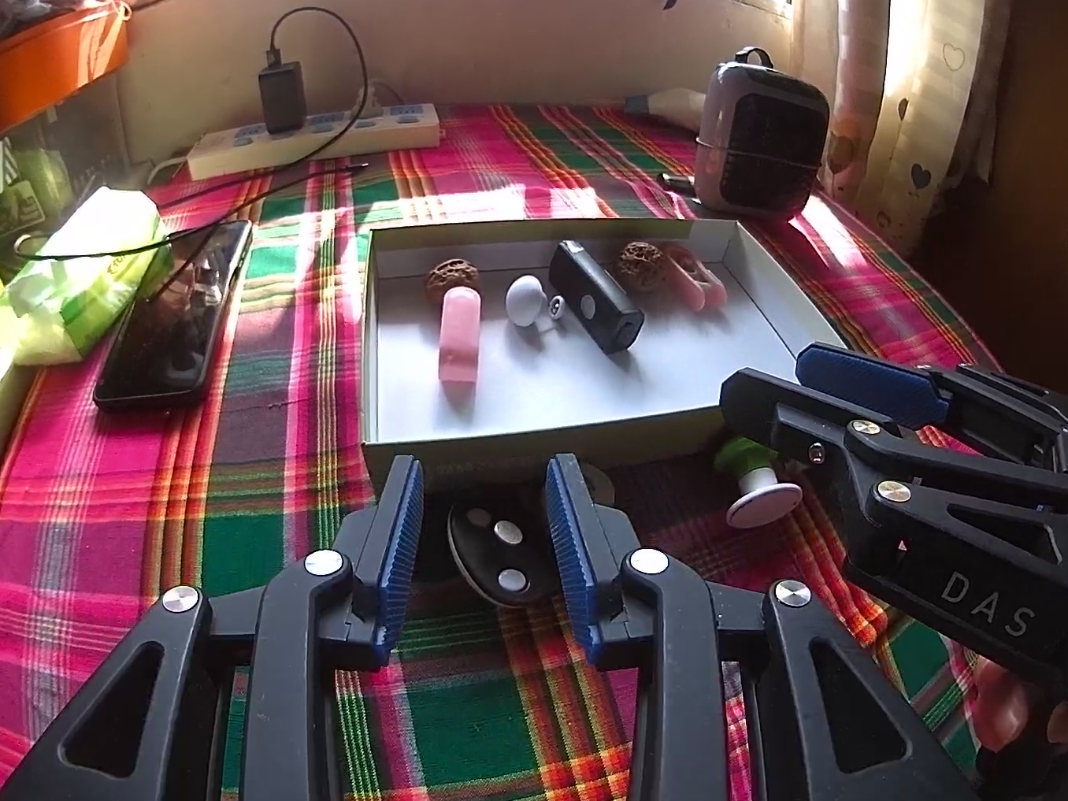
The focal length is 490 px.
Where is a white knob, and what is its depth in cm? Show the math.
Location: (525, 301)
Endpoints: (516, 278), (533, 323)
Apparent span = sqrt((533 - 516)**2 + (323 - 278)**2) = 48 px
Real span ~ 2.4 cm
Depth = focal length * real span / apparent span = 490 * 2.4 / 48 = 24.5 cm
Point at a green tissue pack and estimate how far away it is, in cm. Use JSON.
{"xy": [83, 276], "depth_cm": 22.2}
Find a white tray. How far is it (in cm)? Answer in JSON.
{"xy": [563, 433], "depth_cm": 16.7}
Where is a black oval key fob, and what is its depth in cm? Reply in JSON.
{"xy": [496, 555], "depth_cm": 15.0}
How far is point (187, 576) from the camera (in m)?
0.15
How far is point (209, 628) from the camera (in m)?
0.06
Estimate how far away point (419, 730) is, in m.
0.12
